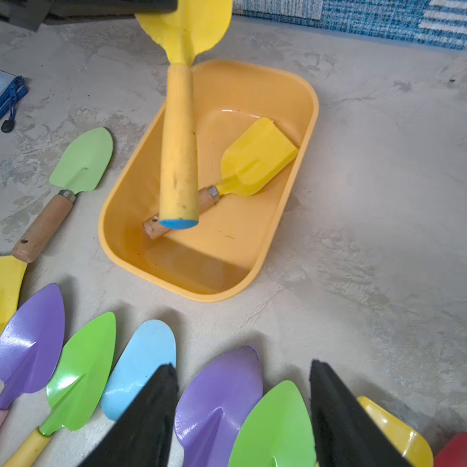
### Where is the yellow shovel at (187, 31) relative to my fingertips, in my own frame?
Left 0.042 m; up 0.123 m; forward 0.172 m.

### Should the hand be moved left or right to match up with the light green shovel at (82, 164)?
Left.

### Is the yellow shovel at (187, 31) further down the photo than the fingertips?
No.

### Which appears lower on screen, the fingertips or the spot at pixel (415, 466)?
The spot at pixel (415, 466).

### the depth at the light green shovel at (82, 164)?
~0.366 m.

